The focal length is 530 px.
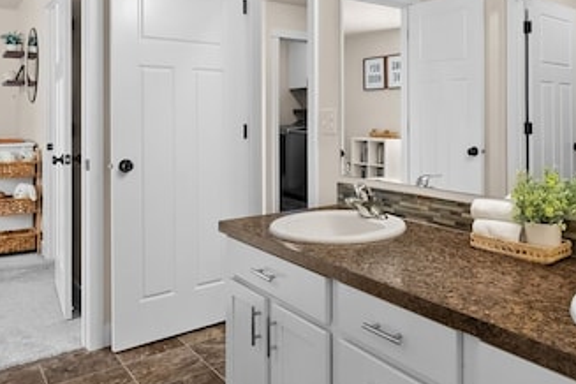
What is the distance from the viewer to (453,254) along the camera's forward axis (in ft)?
4.98

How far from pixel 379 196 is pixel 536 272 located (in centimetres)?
92

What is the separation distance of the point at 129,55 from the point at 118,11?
223 mm

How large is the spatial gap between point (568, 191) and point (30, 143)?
4.92 m

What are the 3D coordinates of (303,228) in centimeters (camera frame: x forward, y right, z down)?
(199, 7, 13)

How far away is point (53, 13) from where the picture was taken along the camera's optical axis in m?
3.82

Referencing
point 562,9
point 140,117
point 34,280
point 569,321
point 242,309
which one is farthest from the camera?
point 34,280

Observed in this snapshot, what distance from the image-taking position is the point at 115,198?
2846 mm

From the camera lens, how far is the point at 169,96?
2.92 m

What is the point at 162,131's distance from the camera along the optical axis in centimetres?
293

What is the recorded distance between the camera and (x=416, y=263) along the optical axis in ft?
4.71

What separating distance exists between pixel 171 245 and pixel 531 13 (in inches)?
87.6

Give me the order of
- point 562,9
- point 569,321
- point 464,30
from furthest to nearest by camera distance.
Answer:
point 464,30, point 562,9, point 569,321

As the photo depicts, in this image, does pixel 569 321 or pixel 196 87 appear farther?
pixel 196 87

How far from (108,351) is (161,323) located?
27cm

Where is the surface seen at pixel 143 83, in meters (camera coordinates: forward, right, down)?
(2.84, -0.74, -0.58)

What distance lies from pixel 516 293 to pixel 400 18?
3.86 ft

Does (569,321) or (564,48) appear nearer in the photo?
(569,321)

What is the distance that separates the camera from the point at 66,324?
3367 mm

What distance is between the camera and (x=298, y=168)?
3208mm

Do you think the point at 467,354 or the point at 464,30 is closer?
the point at 467,354

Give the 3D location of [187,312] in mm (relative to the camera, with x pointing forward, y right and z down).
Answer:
(3130, -530, 645)

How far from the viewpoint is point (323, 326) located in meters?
1.54
